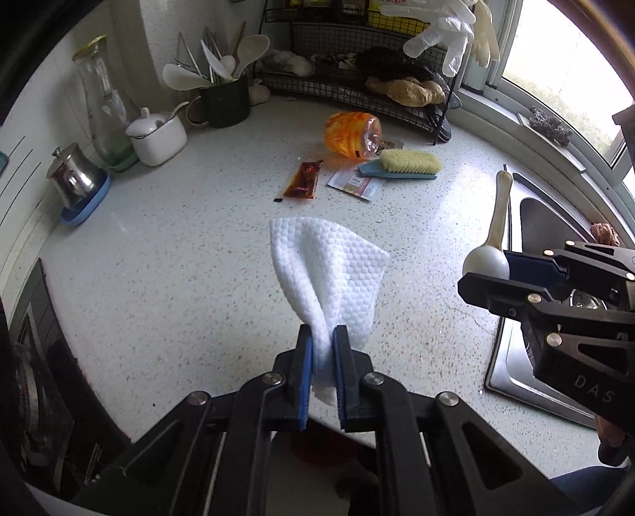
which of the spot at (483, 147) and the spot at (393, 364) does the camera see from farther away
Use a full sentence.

From the camera's viewpoint, the farther of the spot at (483, 147) and the spot at (393, 364) is the spot at (483, 147).

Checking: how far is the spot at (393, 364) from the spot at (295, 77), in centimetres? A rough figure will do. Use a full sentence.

The distance separating the spot at (393, 364) and the spot at (295, 77) is roughly 48 centimetres.

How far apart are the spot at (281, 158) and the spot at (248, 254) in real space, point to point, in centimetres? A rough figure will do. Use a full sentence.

Taking depth into account, the spot at (281, 158) and the spot at (248, 254) are 15 centimetres apart.

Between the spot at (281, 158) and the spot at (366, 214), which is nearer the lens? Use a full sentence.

In this photo, of the spot at (366, 214) and the spot at (281, 158), the one closer to the camera is the spot at (366, 214).

